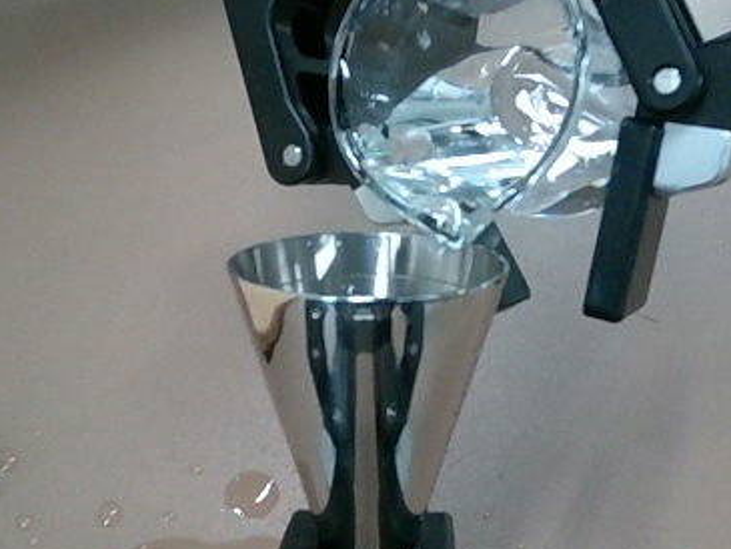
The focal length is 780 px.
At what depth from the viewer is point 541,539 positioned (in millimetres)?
273

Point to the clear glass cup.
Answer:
[463, 99]

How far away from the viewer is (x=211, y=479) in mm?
263

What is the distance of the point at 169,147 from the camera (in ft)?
1.32

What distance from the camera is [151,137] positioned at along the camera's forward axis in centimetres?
40.7

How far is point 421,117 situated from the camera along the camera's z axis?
17.3 cm

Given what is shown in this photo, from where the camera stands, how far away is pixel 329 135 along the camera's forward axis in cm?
19.5

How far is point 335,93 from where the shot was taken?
17.9 cm

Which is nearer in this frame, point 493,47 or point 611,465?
point 493,47

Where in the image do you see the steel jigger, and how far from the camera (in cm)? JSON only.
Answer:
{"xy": [357, 379], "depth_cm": 11.2}

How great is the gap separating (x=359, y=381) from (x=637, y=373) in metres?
0.27

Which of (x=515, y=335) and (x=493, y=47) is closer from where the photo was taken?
(x=493, y=47)

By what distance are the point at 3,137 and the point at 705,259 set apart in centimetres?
38.1

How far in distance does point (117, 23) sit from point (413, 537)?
0.44 m

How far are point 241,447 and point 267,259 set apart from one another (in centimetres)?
14.8

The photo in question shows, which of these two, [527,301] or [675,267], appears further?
[675,267]

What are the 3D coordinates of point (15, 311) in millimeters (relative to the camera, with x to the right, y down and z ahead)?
(-130, 14, 298)

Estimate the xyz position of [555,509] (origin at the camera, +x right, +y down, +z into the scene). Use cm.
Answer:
(7.1, 8.7, 28.4)

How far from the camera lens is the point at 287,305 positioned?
0.11 meters
